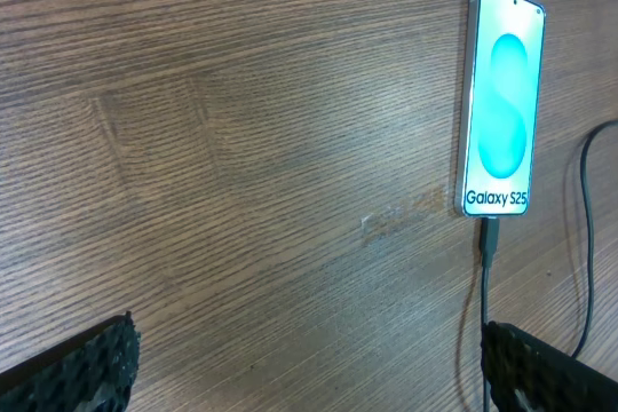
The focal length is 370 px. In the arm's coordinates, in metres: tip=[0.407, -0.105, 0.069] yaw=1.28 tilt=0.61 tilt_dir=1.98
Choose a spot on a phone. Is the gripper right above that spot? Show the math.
Phone: pixel (506, 24)
Going straight down, the gripper lands at: (228, 269)
Error right in the picture ~ 0.175 m
Error up in the picture ~ 0.140 m
Picture right, in the arm's axes = (cos(yaw), sin(yaw)) = (cos(1.28), sin(1.28)) = (0.287, 0.958)
Picture up, in the arm's axes = (-sin(yaw), cos(yaw)) = (-0.958, 0.287)
Move = error right * picture right + error up * picture up = 0.175 * (0.287, 0.958) + 0.140 * (-0.958, 0.287) = (-0.084, 0.208) m
Goal = tip + move = (0.407, -0.105) + (-0.084, 0.208) = (0.323, 0.103) m
Length of the move = sqrt((-0.084)**2 + 0.208**2) = 0.224 m
Lined up (within 0.02 m)? 0.224 >= 0.02, so no
